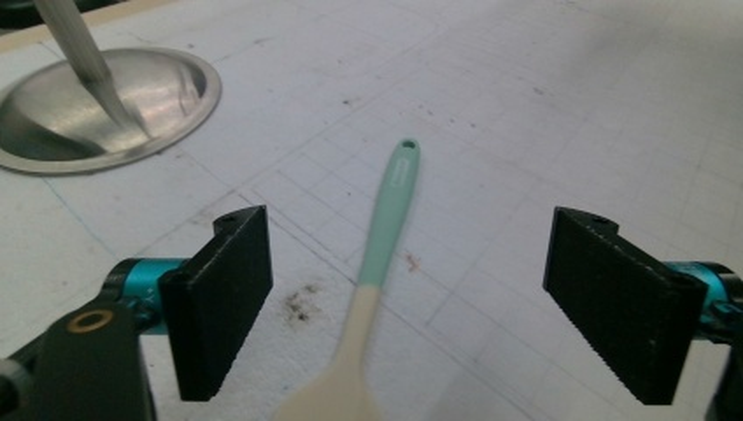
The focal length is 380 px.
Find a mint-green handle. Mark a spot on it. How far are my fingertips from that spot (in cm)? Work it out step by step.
Where the fingertips would meet: pixel (404, 235), depth ~ 11.4 cm
Mint-green handle: pixel (400, 174), depth ~ 22.2 cm
Forward = object depth - fingertip depth = 22.2 - 11.4 = 10.8 cm
Right of the fingertips ~ 0.7 cm
Down from the fingertips ~ -2.8 cm
Distance = sqrt(forward**2 + right**2 + down**2) = sqrt(10.8**2 + 0.7**2 + (-2.8)**2) = 11.2 cm
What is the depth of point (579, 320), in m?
0.088
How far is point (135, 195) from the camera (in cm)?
20.4
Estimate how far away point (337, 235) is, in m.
0.192
